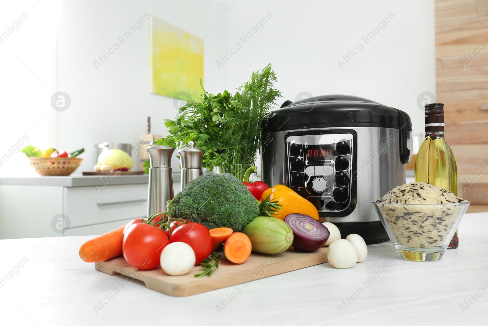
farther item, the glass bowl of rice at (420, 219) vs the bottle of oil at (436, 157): bottle of oil
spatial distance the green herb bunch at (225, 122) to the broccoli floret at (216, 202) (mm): 277
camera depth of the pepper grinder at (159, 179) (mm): 813
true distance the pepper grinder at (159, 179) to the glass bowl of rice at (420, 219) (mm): 441
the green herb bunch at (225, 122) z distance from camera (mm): 950
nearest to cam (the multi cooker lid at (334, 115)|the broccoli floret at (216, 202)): broccoli floret
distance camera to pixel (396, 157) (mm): 897
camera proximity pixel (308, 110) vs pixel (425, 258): pixel (425, 258)
